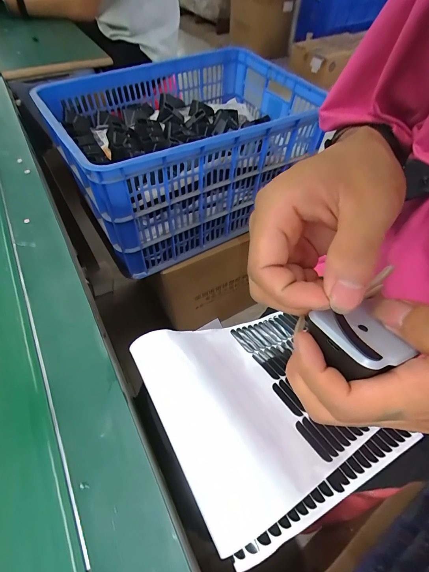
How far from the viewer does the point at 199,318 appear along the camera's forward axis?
96.7 centimetres

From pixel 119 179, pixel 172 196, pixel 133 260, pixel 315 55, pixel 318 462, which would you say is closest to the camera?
pixel 318 462

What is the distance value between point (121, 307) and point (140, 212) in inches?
21.00

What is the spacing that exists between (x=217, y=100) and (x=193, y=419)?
0.928m

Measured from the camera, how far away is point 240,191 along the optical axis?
70.2 cm

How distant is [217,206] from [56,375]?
1.779 feet

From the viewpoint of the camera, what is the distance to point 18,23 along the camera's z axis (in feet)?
3.491

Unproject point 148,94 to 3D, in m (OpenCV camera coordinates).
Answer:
(-0.184, -0.532, 0.801)

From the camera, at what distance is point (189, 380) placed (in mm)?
245

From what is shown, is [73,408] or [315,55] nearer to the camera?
[73,408]

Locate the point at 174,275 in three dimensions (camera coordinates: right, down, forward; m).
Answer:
(-0.103, -0.026, 0.747)

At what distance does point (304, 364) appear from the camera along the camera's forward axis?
0.490ft

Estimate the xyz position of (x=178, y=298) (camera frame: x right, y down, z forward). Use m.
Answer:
(-0.105, 0.035, 0.831)

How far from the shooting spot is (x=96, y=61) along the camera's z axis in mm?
719

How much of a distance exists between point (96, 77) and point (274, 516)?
0.926 m

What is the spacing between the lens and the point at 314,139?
696 mm

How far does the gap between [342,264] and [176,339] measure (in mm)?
178

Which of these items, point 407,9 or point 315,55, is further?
point 315,55

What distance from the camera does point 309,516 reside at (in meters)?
0.202

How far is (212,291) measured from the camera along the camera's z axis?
90.3 centimetres

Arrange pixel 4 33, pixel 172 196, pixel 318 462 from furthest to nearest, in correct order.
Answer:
pixel 4 33
pixel 172 196
pixel 318 462

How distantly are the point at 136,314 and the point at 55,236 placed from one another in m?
0.712

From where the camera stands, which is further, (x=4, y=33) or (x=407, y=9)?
(x=4, y=33)
